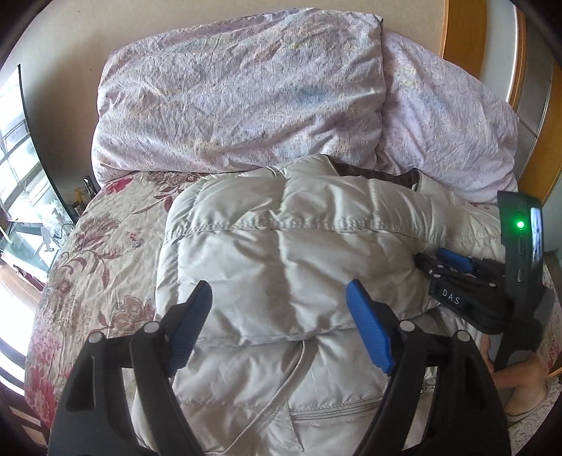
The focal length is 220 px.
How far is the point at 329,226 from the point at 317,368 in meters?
0.123

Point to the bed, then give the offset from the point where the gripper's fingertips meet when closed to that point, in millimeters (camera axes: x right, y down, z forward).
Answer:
(105, 246), offset (-265, -9, 118)

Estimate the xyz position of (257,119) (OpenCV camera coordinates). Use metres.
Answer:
(-0.037, -0.183, 0.325)

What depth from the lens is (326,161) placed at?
0.318m

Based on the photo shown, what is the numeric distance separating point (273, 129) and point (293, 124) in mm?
33

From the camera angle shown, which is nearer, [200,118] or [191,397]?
[191,397]

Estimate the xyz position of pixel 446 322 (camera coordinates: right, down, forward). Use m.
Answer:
(0.176, 0.099, 0.161)

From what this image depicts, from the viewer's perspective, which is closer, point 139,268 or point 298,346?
point 298,346

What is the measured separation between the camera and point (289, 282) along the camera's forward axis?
0.165m

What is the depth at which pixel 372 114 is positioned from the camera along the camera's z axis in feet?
1.063

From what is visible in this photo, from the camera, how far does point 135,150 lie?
1.069ft

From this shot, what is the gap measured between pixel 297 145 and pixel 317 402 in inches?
13.45

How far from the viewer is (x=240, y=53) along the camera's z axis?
0.887 feet

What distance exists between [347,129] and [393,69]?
0.180 m

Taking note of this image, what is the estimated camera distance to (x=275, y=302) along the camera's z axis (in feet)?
0.514

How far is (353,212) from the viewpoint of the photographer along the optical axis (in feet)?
0.656

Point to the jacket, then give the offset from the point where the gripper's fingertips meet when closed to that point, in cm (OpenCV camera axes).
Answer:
(281, 267), offset (0.1, -0.4, 4.1)

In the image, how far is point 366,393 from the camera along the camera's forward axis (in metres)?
0.114
